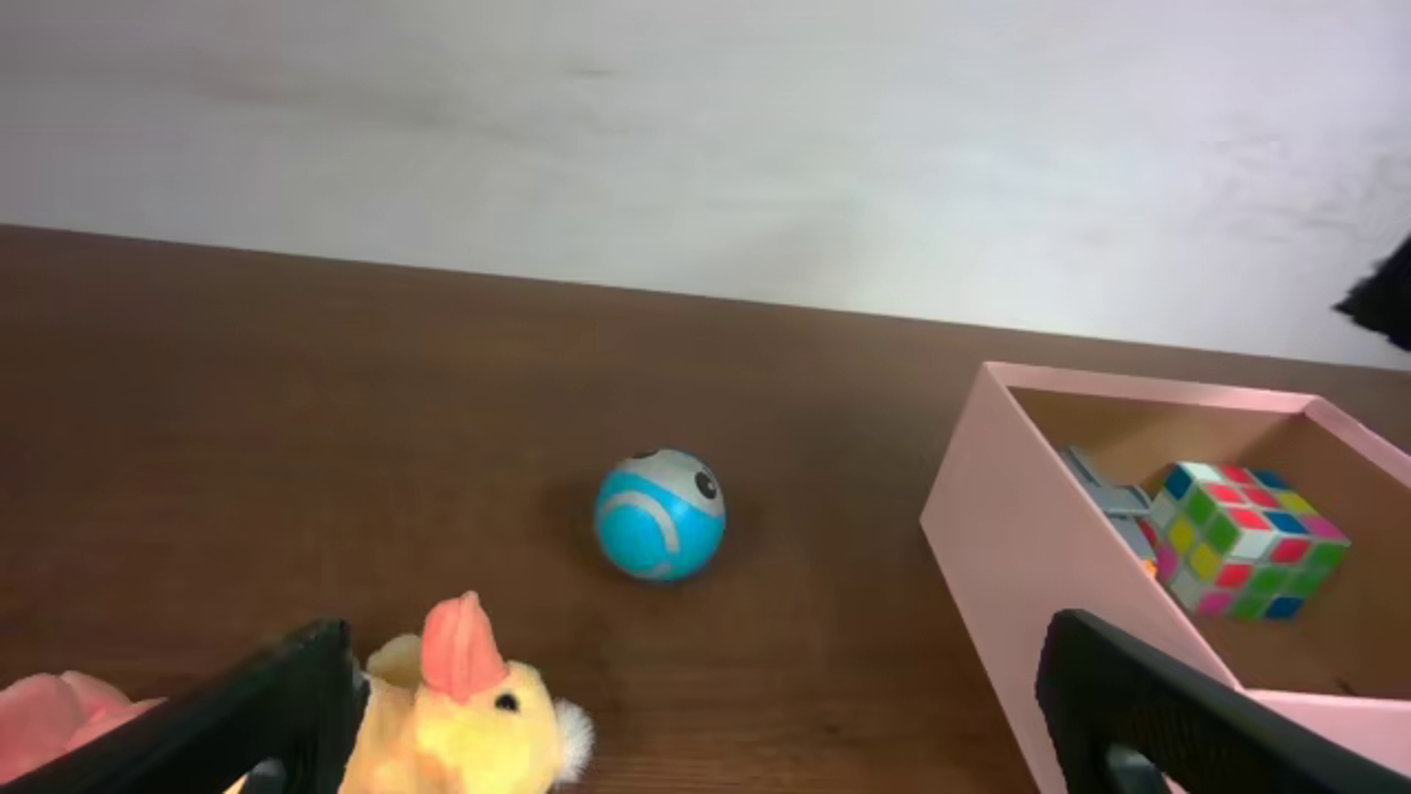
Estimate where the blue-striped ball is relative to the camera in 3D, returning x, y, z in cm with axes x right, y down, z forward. (-2.1, 5.0, 29.7)
